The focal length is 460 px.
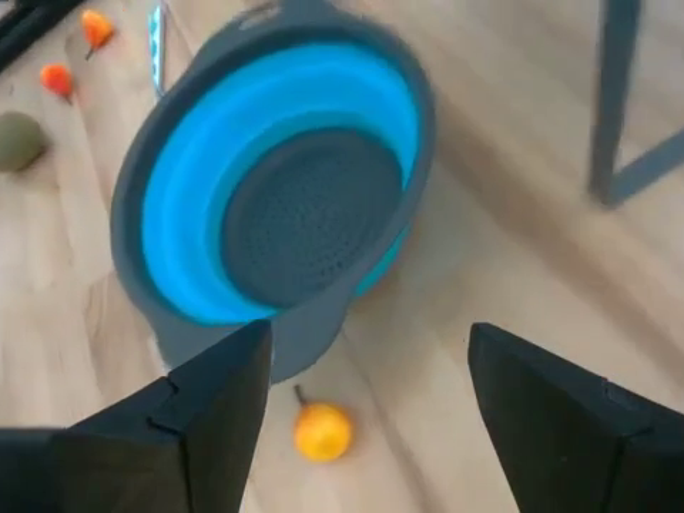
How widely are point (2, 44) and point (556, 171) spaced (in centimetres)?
68.2

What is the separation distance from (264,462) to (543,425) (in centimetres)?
23.0

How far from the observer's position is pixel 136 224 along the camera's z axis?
0.926ft

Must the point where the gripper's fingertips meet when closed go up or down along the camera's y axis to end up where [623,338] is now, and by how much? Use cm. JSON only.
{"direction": "down", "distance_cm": 2.1}

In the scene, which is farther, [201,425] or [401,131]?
[401,131]

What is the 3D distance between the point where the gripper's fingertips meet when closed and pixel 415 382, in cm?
16.0

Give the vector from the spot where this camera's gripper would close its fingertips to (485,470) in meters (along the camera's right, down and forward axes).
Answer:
(0.062, 0.087, 0.119)

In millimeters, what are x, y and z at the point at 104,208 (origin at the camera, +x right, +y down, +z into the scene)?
(-214, -43, 411)

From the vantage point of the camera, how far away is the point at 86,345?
35.8 cm

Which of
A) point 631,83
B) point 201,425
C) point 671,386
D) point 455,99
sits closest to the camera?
point 201,425

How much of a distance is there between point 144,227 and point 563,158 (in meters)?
0.257

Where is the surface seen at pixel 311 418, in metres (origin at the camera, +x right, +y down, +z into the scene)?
(-0.016, 0.085, 0.243)

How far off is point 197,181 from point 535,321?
0.758ft

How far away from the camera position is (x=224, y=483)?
75 millimetres

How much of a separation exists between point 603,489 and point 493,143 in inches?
10.40

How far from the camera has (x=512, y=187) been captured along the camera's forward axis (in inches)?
11.05

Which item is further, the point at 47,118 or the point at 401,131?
the point at 47,118

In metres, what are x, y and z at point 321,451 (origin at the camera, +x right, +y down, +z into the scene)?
(-0.011, 0.101, 0.239)

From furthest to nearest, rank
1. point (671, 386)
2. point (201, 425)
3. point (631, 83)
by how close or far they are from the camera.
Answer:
1. point (631, 83)
2. point (671, 386)
3. point (201, 425)

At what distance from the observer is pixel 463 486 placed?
0.752ft

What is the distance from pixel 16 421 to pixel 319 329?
309mm

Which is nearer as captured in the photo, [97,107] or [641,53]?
[641,53]

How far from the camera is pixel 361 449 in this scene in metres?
0.254

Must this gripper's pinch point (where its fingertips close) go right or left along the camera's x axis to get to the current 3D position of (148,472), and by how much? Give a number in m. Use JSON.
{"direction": "left", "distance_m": 0.030}

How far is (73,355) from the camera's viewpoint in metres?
0.359

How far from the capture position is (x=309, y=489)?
25.5cm

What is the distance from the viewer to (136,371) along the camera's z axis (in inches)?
12.97
